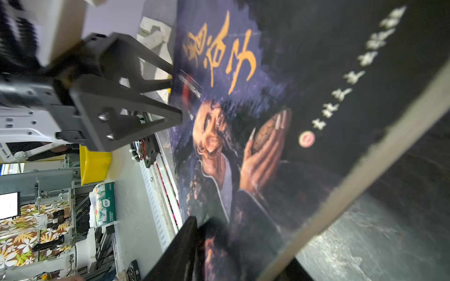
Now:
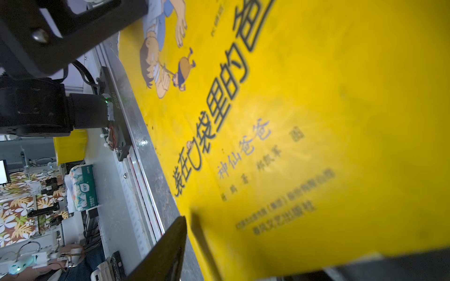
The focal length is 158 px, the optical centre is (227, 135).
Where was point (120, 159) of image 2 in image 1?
[148, 166]
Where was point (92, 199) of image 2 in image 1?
[111, 214]
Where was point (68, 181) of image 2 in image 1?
[92, 197]
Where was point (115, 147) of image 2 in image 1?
[145, 155]
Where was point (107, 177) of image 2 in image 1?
[130, 189]
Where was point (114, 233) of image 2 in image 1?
[133, 242]
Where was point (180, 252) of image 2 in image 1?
on the gripper
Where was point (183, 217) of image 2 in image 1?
on the gripper
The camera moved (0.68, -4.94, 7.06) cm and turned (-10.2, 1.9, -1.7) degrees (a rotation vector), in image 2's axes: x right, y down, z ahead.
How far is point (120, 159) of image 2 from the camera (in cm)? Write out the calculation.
Match in image 1: (148, 166)
Lens distortion: small
With the camera's turn undone = (148, 166) rotated by (10.2, -1.9, 1.7) degrees = (142, 135)
Parallax in y = 135 - 159 = -24 px
Pixels from centre = 135 - 135 = 0 px
Depth = (focal length * move down - pixels from centre * move ahead) / parallax = (158 * (-4.94) - 0 * 7.06) / (-24) = (-780.52 - 0) / (-24) = -780.52 / (-24) = 32.5 cm
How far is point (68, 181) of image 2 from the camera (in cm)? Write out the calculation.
Match in image 1: (92, 197)
Lens distortion: small
With the camera's turn undone = (92, 197) rotated by (10.2, -1.9, 1.7) degrees = (88, 164)
Parallax in x = 88 - 68 = 20 px
Pixels from centre = 88 - 227 = -139 px
Depth = (focal length * move right - pixels from centre * move ahead) / parallax = (158 * 0.68 - (-139) * 7.06) / 20 = (107.44 - (-981.34)) / 20 = 1088.78 / 20 = 54.4 cm
